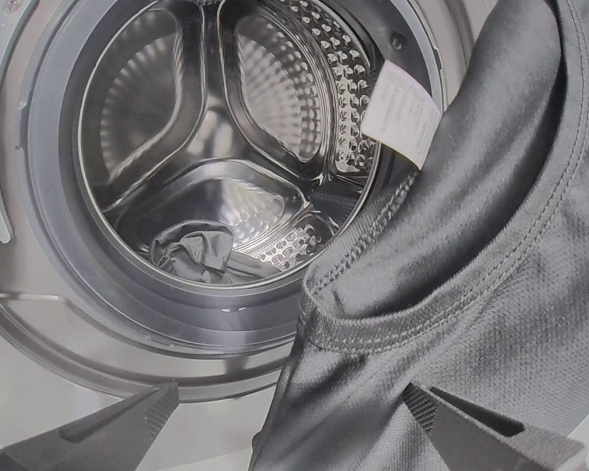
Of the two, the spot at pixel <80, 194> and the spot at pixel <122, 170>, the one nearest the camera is the spot at pixel <80, 194>.
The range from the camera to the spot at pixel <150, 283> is 7.3 in.
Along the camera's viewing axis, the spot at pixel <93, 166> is 11.6 in out.
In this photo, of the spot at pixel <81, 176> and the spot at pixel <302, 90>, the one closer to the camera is the spot at pixel <81, 176>.
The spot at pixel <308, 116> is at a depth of 18.4 in.
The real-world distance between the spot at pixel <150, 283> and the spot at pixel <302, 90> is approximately 17.1 in.
